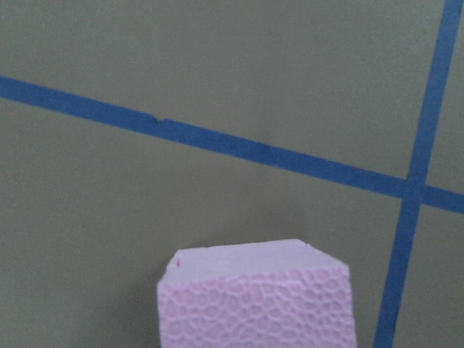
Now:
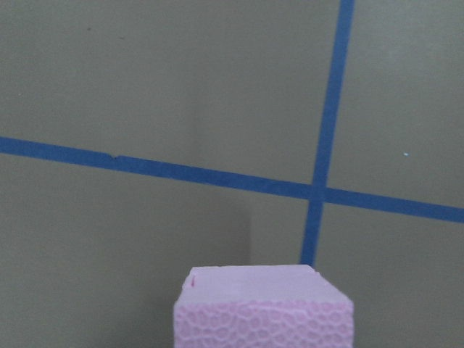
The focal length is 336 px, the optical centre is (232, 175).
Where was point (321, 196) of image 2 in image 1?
[418, 195]
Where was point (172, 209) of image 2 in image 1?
[227, 195]
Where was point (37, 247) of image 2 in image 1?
[48, 227]
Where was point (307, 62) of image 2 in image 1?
[412, 24]
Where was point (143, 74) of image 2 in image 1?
[204, 18]
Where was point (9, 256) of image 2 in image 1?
[11, 235]
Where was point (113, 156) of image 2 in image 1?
[157, 119]
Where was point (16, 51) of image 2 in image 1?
out of view
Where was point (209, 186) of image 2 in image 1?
[277, 169]
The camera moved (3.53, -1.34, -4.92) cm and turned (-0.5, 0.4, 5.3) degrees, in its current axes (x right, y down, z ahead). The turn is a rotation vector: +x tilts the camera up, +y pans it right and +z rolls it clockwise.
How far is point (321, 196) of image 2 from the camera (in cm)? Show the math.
Same point in image 1: (418, 195)
Lens distortion: small
With the camera's turn undone = (418, 195) rotated by (0.5, -0.4, -5.3) degrees = (416, 175)
Disparity in x = 416 - 321 = 95 px
Pixels from centre = 416 - 232 = 184 px
Depth = (focal length * move right - pixels from centre * move ahead) / disparity = (336 * 3.53 - 184 * (-4.92)) / 95 = (1186.08 - (-905.28)) / 95 = 2091.36 / 95 = 22.0 cm
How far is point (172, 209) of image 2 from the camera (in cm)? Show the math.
Same point in image 1: (227, 195)
Lens distortion: small
With the camera's turn undone = (227, 195) rotated by (0.5, -0.4, -5.3) degrees = (226, 193)
Disparity in x = 226 - 172 = 54 px
Pixels from centre = 226 - 232 = -6 px
Depth = (focal length * move right - pixels from centre * move ahead) / disparity = (336 * 3.53 - (-6) * (-4.92)) / 54 = (1186.08 - 29.52) / 54 = 1156.56 / 54 = 21.4 cm
